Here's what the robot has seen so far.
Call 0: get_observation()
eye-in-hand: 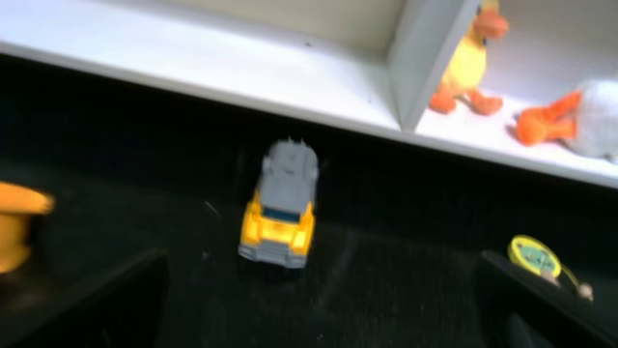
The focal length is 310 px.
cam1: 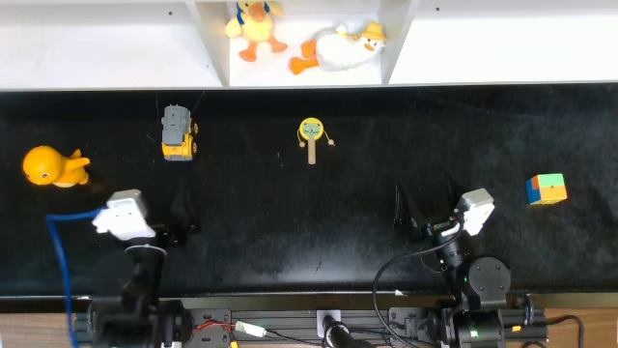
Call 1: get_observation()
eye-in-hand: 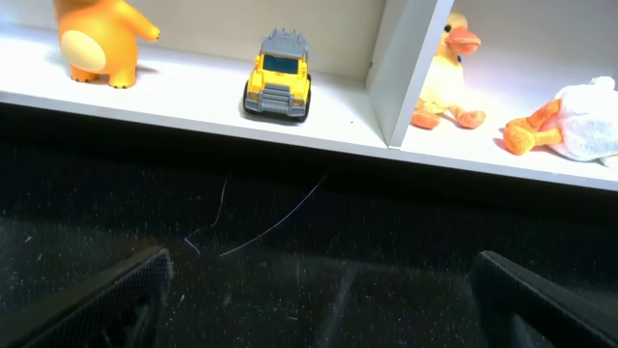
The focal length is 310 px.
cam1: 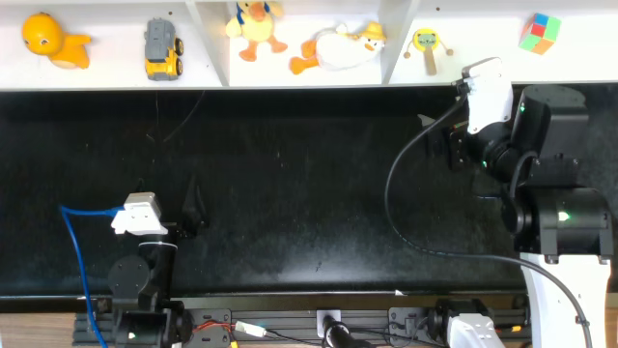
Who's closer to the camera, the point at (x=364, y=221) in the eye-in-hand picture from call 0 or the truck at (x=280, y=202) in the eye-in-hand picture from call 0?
the truck at (x=280, y=202) in the eye-in-hand picture from call 0
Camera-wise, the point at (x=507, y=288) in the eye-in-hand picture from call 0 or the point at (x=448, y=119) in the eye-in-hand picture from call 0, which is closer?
the point at (x=507, y=288) in the eye-in-hand picture from call 0
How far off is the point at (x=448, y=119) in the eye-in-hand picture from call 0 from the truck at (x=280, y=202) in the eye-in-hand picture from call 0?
22.0 centimetres
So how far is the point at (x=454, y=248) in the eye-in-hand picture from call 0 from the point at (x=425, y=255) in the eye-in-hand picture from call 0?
4.0 centimetres
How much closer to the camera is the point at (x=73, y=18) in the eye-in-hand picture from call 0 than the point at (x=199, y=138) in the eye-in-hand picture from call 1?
9.5 centimetres
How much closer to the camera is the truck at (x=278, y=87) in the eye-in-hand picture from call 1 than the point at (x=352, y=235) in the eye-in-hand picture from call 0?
4.2 centimetres
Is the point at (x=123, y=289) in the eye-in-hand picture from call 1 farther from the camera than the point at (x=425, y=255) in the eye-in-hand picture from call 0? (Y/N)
N
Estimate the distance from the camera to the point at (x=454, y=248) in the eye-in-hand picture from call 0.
33.5 centimetres
